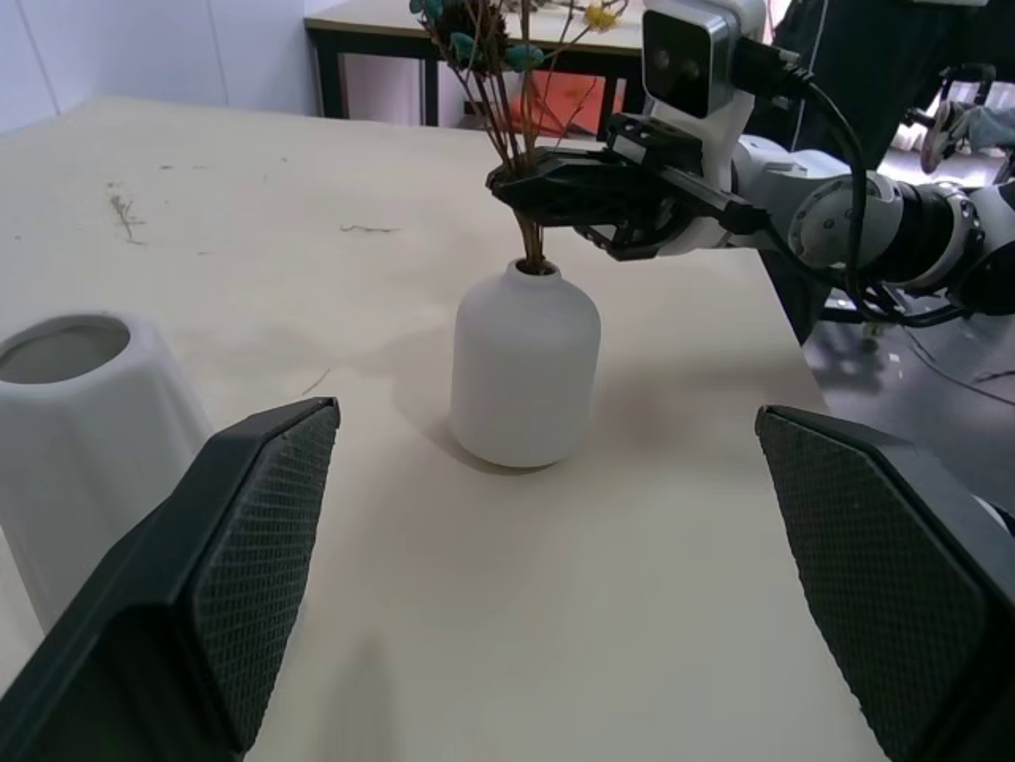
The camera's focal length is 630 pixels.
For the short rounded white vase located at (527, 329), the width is 66 mm.
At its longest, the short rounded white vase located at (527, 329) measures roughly 94 mm.
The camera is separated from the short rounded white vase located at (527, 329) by 275 mm.
